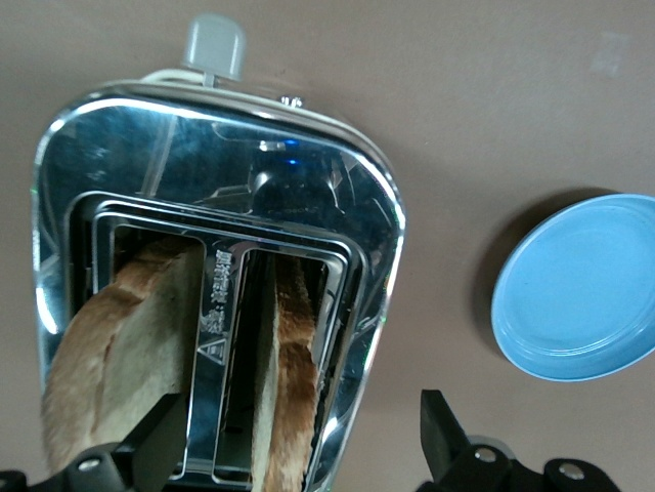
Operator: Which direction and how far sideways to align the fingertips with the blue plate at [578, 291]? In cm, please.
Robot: 25.4 cm right.
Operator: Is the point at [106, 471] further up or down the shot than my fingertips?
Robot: Down.
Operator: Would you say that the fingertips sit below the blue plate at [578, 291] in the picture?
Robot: Yes.
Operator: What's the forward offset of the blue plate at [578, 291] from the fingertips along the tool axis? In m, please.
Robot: 0.225 m.
